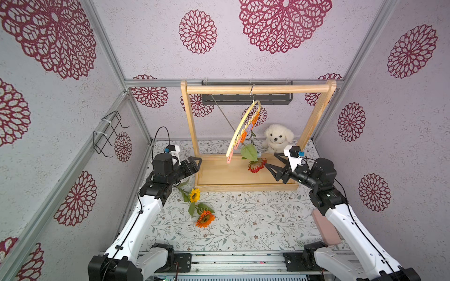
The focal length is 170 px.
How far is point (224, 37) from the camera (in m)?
0.795
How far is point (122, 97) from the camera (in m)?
0.927
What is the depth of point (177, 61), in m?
0.878
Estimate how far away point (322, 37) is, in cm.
80.1
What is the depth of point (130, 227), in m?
0.450
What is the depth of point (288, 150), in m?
0.590
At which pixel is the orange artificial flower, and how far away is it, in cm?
(206, 217), 84.4 cm
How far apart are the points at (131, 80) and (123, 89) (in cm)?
7.1
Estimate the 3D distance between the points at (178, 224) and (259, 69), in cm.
89.1
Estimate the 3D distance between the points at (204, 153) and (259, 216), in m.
0.523
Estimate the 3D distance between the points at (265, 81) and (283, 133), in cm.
29.9
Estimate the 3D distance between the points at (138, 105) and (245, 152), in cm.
73.5
